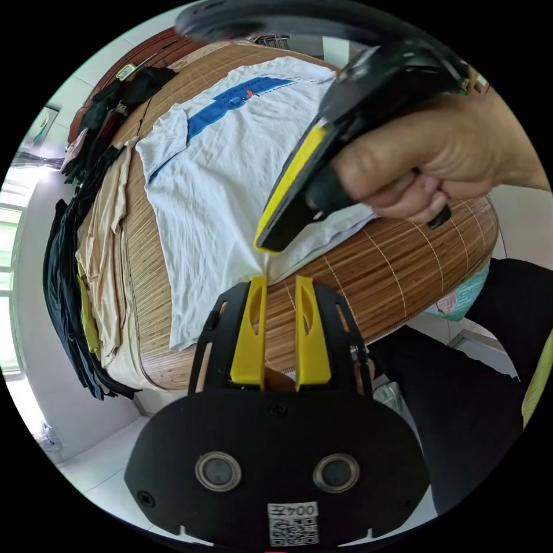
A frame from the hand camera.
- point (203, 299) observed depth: 8.9 inches
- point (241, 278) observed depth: 8.3 inches
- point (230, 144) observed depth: 10.3 inches
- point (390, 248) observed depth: 6.8 inches
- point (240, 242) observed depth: 9.2 inches
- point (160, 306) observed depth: 10.4 inches
